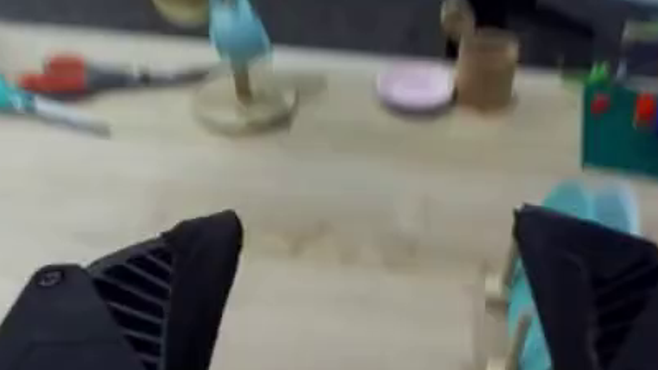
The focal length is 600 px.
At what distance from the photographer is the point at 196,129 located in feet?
1.875

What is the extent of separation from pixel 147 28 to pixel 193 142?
2.404 meters

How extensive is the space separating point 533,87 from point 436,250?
273mm

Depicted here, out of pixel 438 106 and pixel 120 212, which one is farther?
pixel 438 106

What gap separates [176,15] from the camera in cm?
51.4

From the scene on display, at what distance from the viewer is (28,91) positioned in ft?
1.995

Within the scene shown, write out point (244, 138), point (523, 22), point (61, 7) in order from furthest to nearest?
point (61, 7) → point (523, 22) → point (244, 138)

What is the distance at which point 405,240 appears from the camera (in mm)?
458

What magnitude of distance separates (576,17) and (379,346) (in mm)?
2728

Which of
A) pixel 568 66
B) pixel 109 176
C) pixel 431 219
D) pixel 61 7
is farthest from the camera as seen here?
pixel 61 7

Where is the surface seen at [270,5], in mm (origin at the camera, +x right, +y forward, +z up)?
(-280, 2947, 874)

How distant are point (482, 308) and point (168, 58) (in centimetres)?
44.3

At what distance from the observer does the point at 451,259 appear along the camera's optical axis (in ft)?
1.458

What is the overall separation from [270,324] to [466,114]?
30.7 cm

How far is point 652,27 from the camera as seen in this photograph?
0.539 m

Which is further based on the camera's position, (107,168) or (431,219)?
(107,168)

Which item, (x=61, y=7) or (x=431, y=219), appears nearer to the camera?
(x=431, y=219)

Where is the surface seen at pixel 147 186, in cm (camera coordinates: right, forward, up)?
(-14.9, 50.9, -0.1)

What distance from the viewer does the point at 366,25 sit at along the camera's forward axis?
2780 mm

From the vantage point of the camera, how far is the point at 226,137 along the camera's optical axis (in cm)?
56.2

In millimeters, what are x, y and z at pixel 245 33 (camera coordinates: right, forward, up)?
(-67, 492, 123)

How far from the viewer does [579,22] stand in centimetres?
266.6

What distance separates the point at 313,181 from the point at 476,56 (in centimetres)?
20.1
